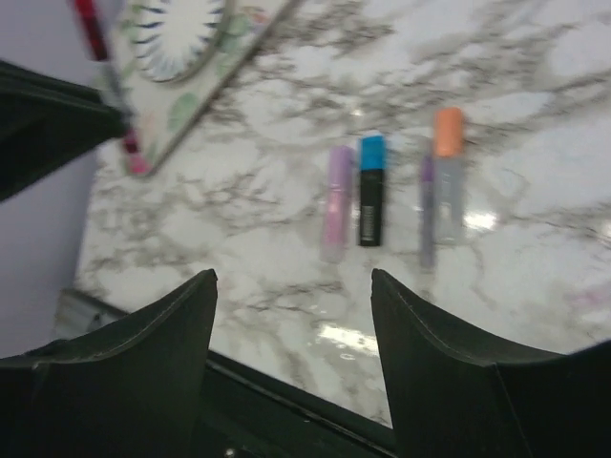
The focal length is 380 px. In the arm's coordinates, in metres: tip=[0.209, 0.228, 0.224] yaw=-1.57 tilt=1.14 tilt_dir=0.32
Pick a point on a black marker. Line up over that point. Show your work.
Black marker: at (372, 145)
Where the gripper would land: (437, 286)
Offset right in the image ≈ -0.047 m
Offset up in the image ≈ 0.134 m
Image right, in the arm's axes = (cos(yaw), sin(yaw)) = (cos(-1.57), sin(-1.57)) = (0.001, -1.000)
Image up, in the arm's axes = (-sin(yaw), cos(yaw)) = (1.000, 0.001)
Move = offset right × image right + offset up × image up = -0.047 × (0.001, -1.000) + 0.134 × (1.000, 0.001) = (0.134, 0.047) m
New position = tip + move = (0.209, 0.228) + (0.134, 0.047) = (0.343, 0.275) m
Length of the move = √(0.134² + 0.047²) = 0.142 m
Lined up already (within 0.02 m)? 0.142 ≥ 0.02, so no
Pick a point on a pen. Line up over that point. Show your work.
Pen: at (109, 75)
Where the gripper would land: (437, 286)
Offset right in the image ≈ -0.073 m
Offset up in the image ≈ 0.094 m
Image right, in the arm's axes = (cos(yaw), sin(yaw)) = (cos(-1.57), sin(-1.57)) = (0.001, -1.000)
Image up, in the arm's axes = (-sin(yaw), cos(yaw)) = (1.000, 0.001)
Move = offset right × image right + offset up × image up = -0.073 × (0.001, -1.000) + 0.094 × (1.000, 0.001) = (0.094, 0.073) m
New position = tip + move = (0.209, 0.228) + (0.094, 0.073) = (0.303, 0.301) m
Length of the move = √(0.094² + 0.073²) = 0.119 m
Lined up already (within 0.02 m)? 0.119 ≥ 0.02, so no
